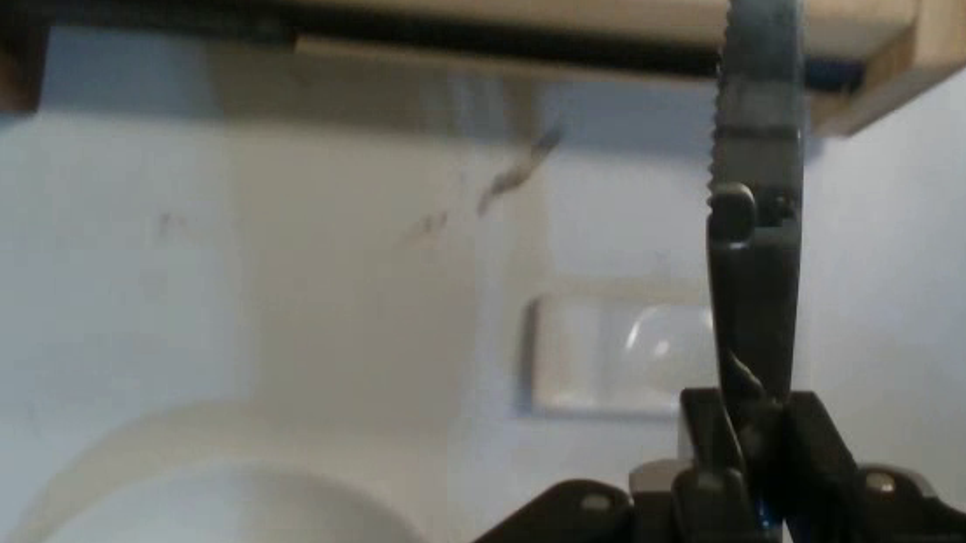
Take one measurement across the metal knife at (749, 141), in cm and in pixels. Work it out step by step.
Physical span ≈ 1.4 cm
Opposite edges: (713, 140), (801, 144)
Span in the image = √((801 - 713)² + (144 - 140)²) = 88 px
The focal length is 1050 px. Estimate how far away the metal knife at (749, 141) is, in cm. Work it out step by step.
Distance from the camera = focal length · physical span / span in the image = 1050 · 1.4 / 88 = 16.7 cm
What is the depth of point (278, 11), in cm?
33.1
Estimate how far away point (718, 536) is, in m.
0.121
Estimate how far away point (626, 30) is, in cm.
33.0
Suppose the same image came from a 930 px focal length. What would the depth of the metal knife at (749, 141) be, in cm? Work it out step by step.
Distance from the camera = focal length · physical span / span in the image = 930 · 1.4 / 88 = 14.8 cm
